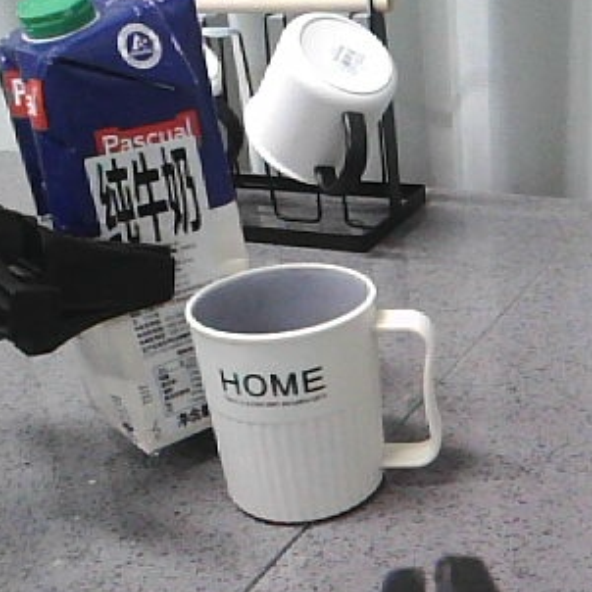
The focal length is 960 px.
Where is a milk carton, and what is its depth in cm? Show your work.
Pixel: (100, 69)
Opposite edges: (59, 229), (231, 193)
Span in the image = sqrt((231 - 59)^2 + (229 - 193)^2) = 176 px
True span: about 7.8 cm
Depth = focal length * true span / span in the image = 960 * 7.8 / 176 = 42.5 cm
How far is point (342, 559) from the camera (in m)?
0.413
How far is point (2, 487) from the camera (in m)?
0.477
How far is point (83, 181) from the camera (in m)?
0.402
